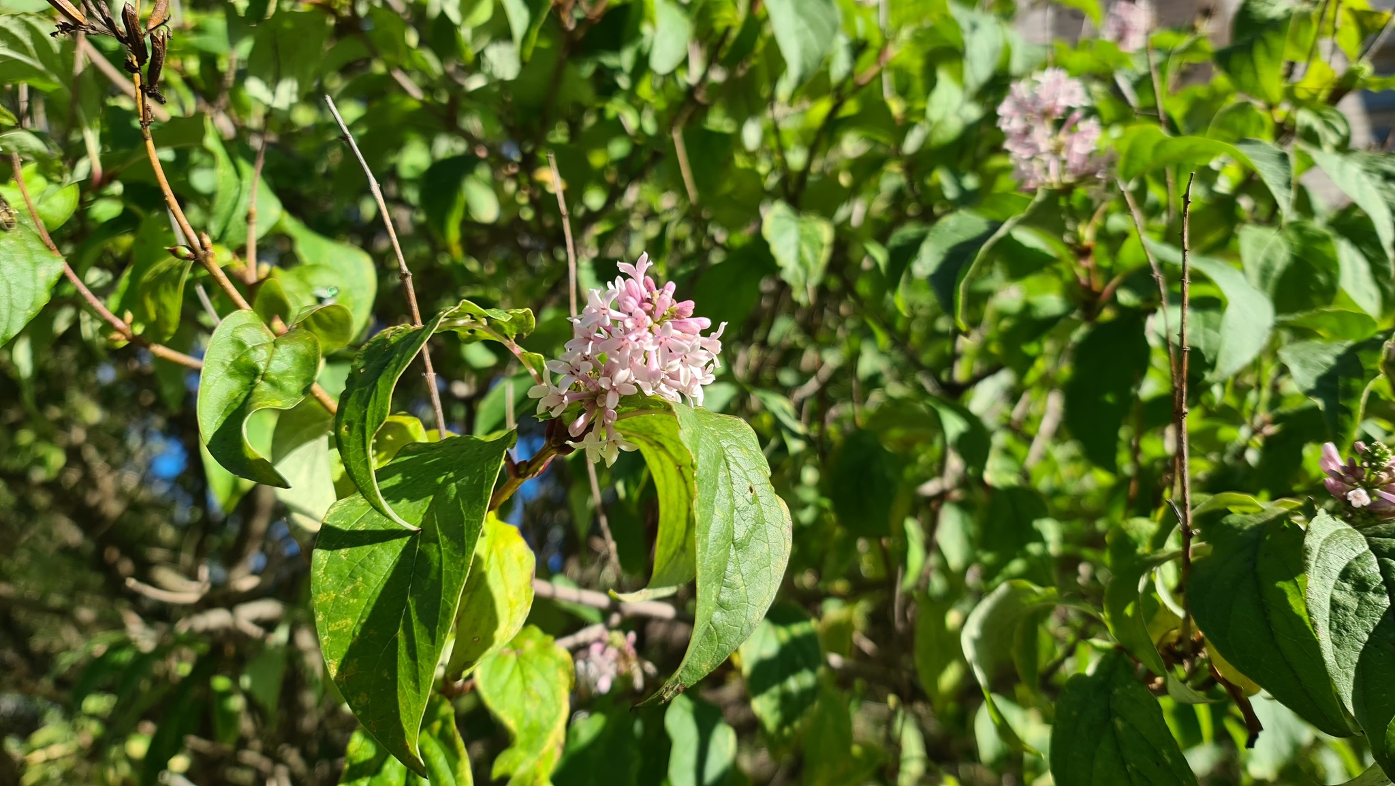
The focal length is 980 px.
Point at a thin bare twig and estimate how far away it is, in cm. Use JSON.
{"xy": [1180, 411], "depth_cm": 24.1}
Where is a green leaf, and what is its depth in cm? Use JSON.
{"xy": [400, 584], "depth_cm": 20.1}
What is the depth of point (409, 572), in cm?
20.1
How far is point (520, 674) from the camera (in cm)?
29.4
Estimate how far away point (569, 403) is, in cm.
23.1
